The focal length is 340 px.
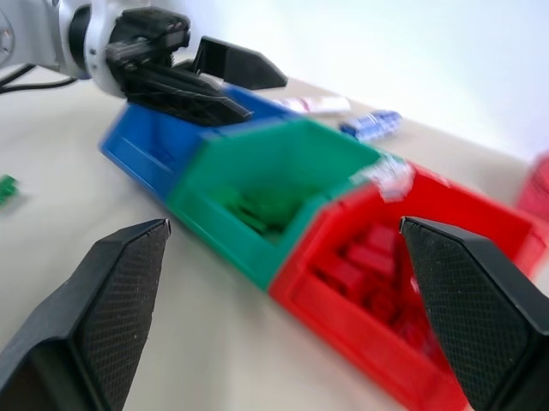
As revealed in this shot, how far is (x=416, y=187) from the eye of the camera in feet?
0.969

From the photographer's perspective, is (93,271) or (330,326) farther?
(330,326)

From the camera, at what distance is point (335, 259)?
0.755ft

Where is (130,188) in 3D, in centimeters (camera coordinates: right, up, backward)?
(-14.1, 1.6, -34.3)

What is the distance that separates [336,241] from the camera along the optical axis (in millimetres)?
240

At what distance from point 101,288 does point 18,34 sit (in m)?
0.231

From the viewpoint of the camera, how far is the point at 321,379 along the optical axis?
0.199 m

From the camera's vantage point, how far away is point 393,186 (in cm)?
28.2

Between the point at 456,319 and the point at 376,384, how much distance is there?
6.01 inches

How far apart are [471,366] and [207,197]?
0.714 ft

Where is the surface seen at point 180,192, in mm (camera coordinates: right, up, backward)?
(-71, 10, -270)

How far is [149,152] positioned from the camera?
36.2 cm

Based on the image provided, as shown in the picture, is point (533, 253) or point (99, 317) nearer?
point (99, 317)

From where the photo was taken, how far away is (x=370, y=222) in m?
0.275

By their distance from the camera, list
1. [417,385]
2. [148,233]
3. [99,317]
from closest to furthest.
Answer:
[99,317] → [148,233] → [417,385]

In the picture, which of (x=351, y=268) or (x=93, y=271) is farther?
(x=351, y=268)

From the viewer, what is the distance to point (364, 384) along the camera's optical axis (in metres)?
0.200

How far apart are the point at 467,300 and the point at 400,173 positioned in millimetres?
232

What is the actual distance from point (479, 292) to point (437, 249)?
1.7 centimetres

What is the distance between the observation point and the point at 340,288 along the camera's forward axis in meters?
0.216

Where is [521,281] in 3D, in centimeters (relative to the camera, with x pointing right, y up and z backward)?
(4.8, -1.5, -6.4)

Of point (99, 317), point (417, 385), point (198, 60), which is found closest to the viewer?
point (99, 317)
